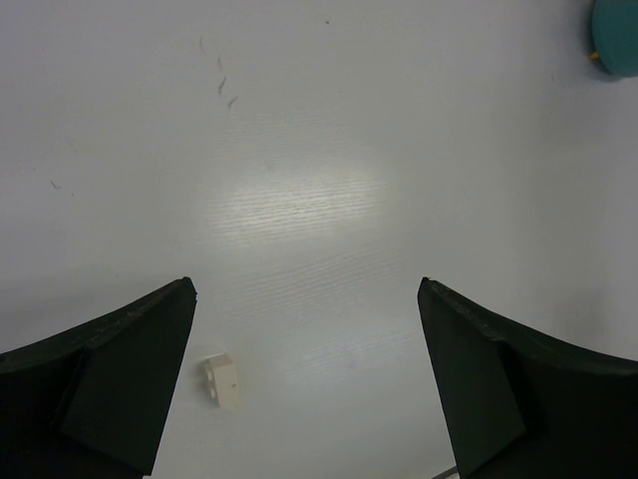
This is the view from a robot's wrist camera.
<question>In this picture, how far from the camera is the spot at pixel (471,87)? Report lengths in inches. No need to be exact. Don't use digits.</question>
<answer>nineteen inches</answer>
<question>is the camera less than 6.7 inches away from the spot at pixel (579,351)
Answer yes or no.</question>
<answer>yes</answer>
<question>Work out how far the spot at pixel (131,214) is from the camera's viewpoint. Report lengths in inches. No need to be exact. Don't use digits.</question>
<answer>thirteen inches</answer>
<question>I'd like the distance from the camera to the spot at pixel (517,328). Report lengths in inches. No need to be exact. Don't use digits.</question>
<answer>four inches</answer>
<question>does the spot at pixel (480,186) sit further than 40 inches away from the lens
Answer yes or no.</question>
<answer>no</answer>
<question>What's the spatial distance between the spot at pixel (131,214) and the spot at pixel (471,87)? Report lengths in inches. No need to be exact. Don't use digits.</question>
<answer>seventeen inches</answer>
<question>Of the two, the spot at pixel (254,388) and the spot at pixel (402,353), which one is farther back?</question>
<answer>the spot at pixel (402,353)</answer>
